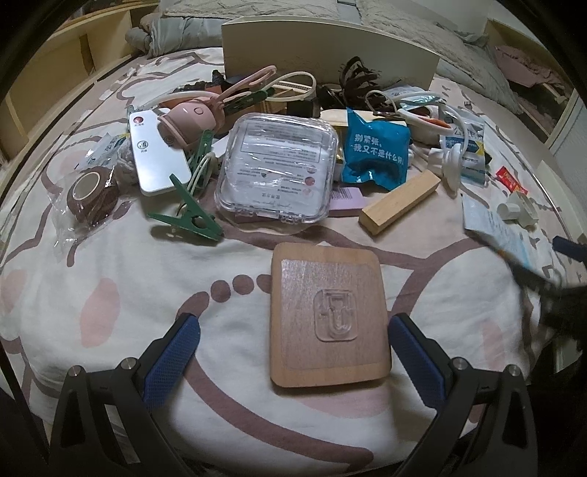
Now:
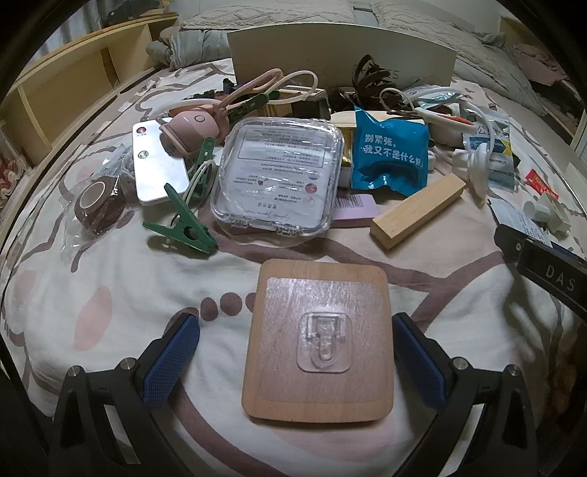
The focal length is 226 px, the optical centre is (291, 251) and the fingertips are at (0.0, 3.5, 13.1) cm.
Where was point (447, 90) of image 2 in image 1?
[428, 93]
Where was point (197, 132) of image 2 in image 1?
[197, 124]
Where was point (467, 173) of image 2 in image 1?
[442, 169]
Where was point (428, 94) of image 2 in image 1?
[410, 97]
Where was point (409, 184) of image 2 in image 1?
[390, 178]
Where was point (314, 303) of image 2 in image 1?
[324, 282]
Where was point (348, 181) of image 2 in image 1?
[339, 175]
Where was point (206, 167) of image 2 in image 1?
[208, 159]
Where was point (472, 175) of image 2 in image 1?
[446, 171]
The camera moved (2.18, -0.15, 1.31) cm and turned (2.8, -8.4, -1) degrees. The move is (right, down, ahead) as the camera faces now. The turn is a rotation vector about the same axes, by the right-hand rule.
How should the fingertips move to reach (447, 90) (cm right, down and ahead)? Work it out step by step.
Match in image 1: (428, 93)
Lens distortion: too large to triangulate
Depth by eye ≈ 14.4 cm
Right of the camera ≈ 16.2 cm
Down from the camera ≈ -16.7 cm
From the fingertips = (right, down, depth) - fingertips = (16.2, -16.7, 14.4) - (0.0, 3.5, 13.1) = (16.2, -20.2, 1.3) cm
Is that point where the fingertips would close? no
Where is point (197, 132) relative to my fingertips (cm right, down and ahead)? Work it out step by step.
Match in image 1: (197, 124)
Lens distortion: noticeable, but triangulation still works here
Corrected for the turn = (197, 124) rotated by (-2.8, 8.4, 1) degrees = (238, 142)
Disparity in x = 238 - 197 = 41 px
Pixels from centre = 238 - 291 = -53 px
Depth = (focal length × move right - pixels from centre × move ahead) / disparity = (226 × 2.18 - (-53) × 1.31) / 41 = (492.68 - (-69.43)) / 41 = 562.11 / 41 = 13.7 cm
Right of the camera ≈ -6.8 cm
Down from the camera ≈ -8.6 cm
From the fingertips = (right, down, depth) - fingertips = (-6.8, -8.6, 13.7) - (0.0, 3.5, 13.1) = (-6.8, -12.1, 0.6) cm
Is that point where the fingertips would close? no
